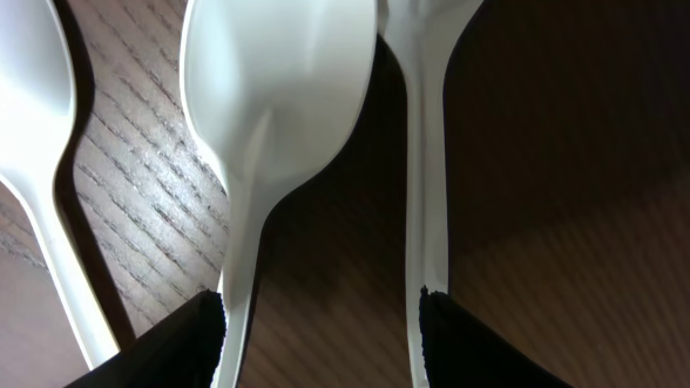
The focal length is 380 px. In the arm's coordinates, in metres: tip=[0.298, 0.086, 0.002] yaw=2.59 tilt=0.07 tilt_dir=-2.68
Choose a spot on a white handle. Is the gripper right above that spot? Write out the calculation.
White handle: at (94, 335)
Where the gripper would land: (312, 277)
Gap right in the picture ≈ -0.067 m
Gap up in the picture ≈ -0.021 m
Picture right, in the arm's axes = (cos(yaw), sin(yaw)) = (cos(2.59), sin(2.59)) = (-0.852, 0.524)
Picture up, in the arm's axes = (-sin(yaw), cos(yaw)) = (-0.524, -0.852)
Move = gap right * picture right + gap up * picture up = -0.067 * (-0.852, 0.524) + (-0.021) * (-0.524, -0.852) = (0.068, -0.017) m
Goal = tip + move = (0.298, 0.086) + (0.068, -0.017) = (0.366, 0.069) m
Length of the move = sqrt(0.068^2 + (-0.017)^2) = 0.070 m
Lined up (within 0.02 m)? 0.070 >= 0.02, so no
